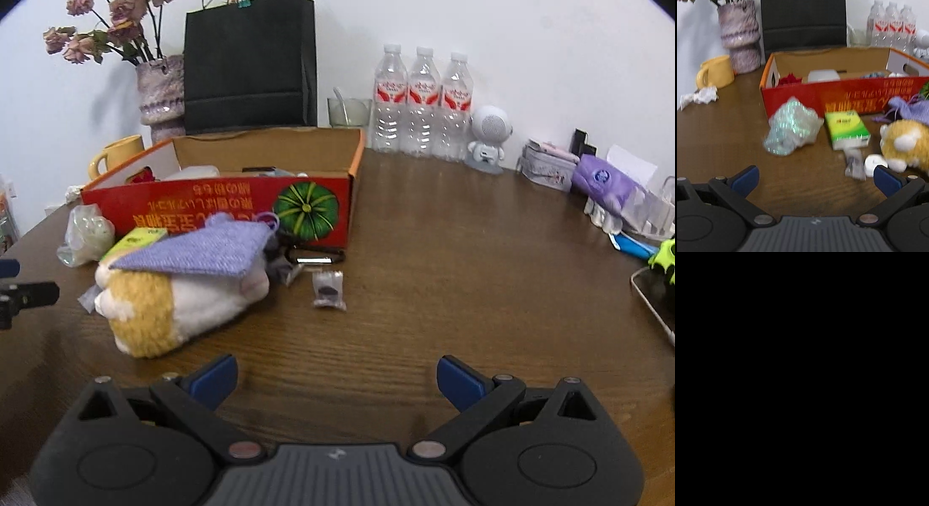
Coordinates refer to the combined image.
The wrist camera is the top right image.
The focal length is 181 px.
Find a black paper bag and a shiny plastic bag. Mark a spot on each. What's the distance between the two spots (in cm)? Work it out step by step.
Black paper bag: pixel (803, 6), depth ≈ 45.4 cm
Shiny plastic bag: pixel (791, 129), depth ≈ 20.4 cm
Difference in the image plane ≈ 35.0 cm
Depth difference = 45.4 - 20.4 = 25.0 cm
Straight-line distance = sqrt(difference in the image plane^2 + depth difference^2) = sqrt(35.0^2 + 25.0^2) = 43.0 cm
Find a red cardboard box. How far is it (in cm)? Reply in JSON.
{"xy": [841, 98], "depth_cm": 26.5}
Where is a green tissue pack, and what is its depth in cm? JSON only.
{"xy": [846, 129], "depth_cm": 23.7}
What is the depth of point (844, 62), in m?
0.465
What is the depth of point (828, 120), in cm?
25.9
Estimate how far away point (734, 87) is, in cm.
45.4
